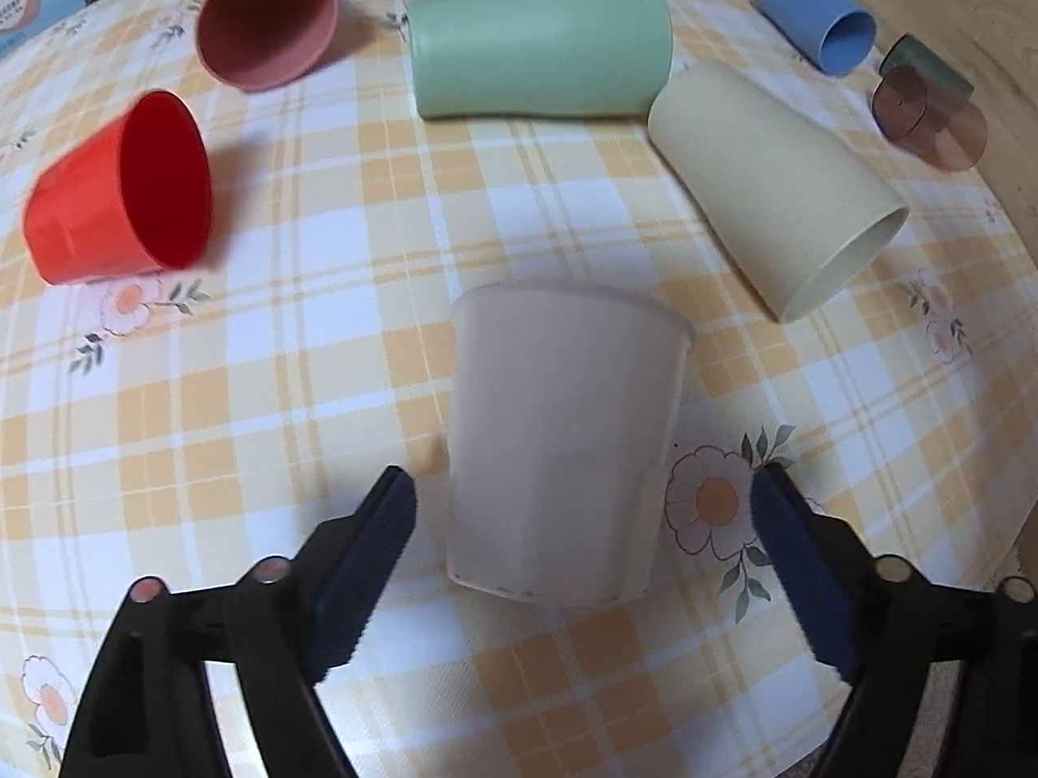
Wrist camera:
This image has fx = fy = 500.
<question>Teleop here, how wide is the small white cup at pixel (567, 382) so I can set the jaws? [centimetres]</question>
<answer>About 5.0 cm.</answer>
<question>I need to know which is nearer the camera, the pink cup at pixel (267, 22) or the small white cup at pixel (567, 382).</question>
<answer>I'd say the small white cup.</answer>
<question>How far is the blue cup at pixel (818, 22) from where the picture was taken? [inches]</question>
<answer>It's about 12.1 in away.</answer>
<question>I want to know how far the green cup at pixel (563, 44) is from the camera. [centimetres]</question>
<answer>That's 17.2 cm.</answer>
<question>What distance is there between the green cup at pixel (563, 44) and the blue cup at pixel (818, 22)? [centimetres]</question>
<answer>It's about 27.7 cm.</answer>
